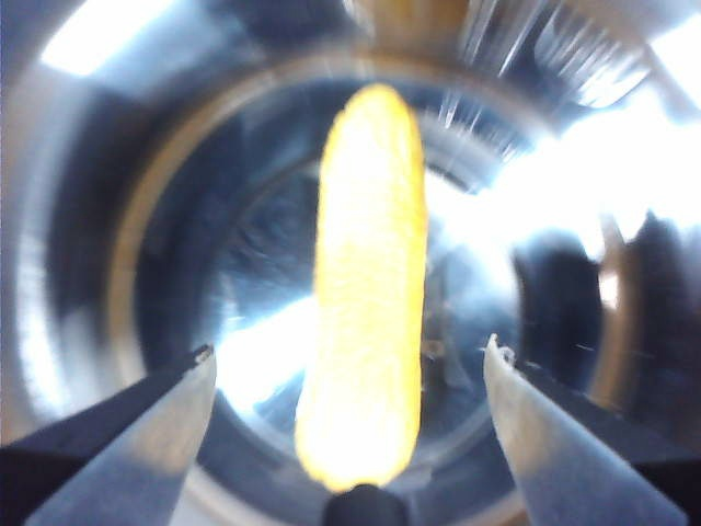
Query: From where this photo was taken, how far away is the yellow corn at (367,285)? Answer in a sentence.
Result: The depth of the yellow corn at (367,285) is 6.7 inches.
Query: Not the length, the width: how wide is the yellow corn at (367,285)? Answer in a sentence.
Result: For the yellow corn at (367,285), the width is 1.6 inches.
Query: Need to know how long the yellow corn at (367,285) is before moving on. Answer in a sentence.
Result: The actual length of the yellow corn at (367,285) is close to 5.5 inches.
